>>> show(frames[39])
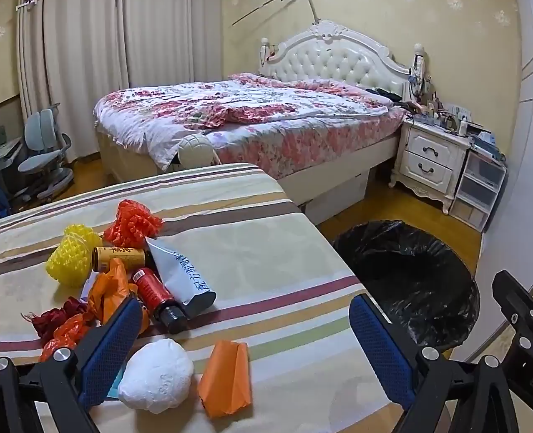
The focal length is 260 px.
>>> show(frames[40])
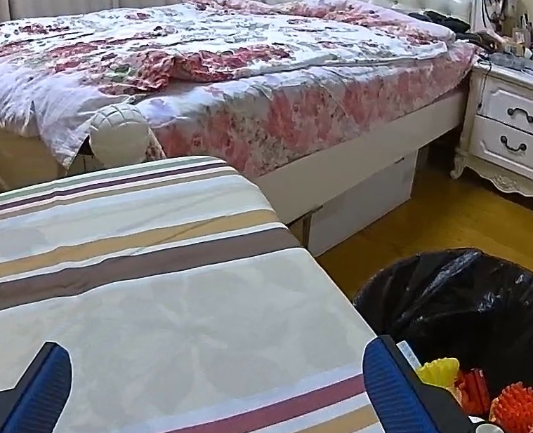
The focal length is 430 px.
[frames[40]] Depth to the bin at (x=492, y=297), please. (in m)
about 0.412 meters

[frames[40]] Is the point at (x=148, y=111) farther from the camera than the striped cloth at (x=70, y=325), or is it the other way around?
the point at (x=148, y=111)

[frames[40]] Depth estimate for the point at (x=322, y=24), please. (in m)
about 1.621 meters

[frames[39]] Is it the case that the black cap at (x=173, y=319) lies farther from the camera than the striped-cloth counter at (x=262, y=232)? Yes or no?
no

